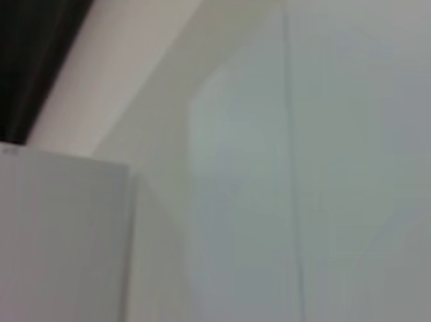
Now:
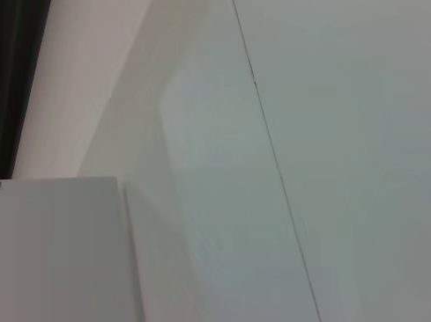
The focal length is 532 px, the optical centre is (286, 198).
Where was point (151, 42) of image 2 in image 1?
[191, 43]
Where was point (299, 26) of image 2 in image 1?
[342, 56]
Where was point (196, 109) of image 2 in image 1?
[223, 116]
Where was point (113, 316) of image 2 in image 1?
[98, 303]
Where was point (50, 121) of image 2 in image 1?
[75, 101]
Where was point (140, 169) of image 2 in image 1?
[155, 163]
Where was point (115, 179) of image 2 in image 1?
[127, 168]
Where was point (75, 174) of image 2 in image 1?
[88, 156]
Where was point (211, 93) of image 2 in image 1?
[242, 103]
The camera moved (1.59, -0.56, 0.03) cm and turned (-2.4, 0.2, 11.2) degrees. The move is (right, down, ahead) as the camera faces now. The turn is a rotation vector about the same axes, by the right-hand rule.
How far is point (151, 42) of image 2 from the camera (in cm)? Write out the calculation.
Match in image 1: (191, 43)
Lens distortion: small
Corrected for the turn = (191, 43) rotated by (2.4, -0.2, -11.2) degrees = (157, 41)
Parallax in x = 157 - 151 = 6 px, too small to triangulate
Depth ≈ 126.5 cm
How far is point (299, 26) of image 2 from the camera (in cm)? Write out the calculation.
Match in image 1: (342, 56)
Lens distortion: small
Corrected for the turn = (342, 56) rotated by (2.4, -0.2, -11.2) degrees = (310, 24)
Parallax in x = 310 - 299 = 11 px
Pixels from centre = 310 - 286 = 24 px
Depth = (focal length · move right - pixels from centre · move ahead) / parallax = (532 · 1.59 - 24 · 0.03) / 11 = (845.88 - 0.72) / 11 = 845.16 / 11 = 76.8 cm
